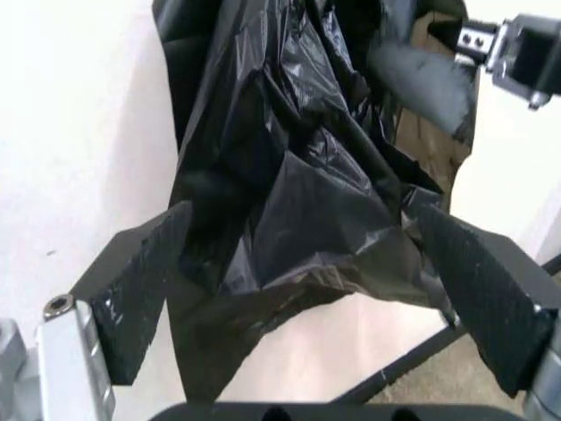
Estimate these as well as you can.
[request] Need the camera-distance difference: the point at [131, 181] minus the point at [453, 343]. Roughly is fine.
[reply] About -19 inches.
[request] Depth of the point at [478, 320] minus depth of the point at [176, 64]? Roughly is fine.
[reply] About -5 inches.
